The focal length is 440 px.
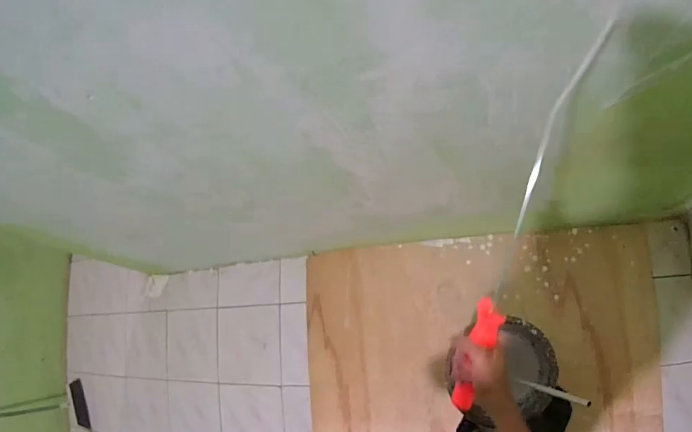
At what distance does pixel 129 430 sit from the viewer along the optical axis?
1.80 m

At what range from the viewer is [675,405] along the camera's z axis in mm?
985

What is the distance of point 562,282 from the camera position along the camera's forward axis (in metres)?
1.28

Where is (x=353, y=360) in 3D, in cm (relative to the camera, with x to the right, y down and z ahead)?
(1.5, 49.9, 146.2)

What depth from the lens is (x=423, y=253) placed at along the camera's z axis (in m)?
1.51

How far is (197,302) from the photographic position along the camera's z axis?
1.78 metres

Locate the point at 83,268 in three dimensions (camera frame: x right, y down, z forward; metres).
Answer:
(-1.522, 0.225, 2.159)

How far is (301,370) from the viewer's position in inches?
59.29

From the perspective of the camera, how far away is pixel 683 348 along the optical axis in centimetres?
105.1

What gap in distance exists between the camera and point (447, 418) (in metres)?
1.26

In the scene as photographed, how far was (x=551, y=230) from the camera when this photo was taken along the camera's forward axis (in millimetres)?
1348

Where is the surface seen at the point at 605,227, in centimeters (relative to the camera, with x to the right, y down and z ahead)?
(86.2, 1.8, 127.9)
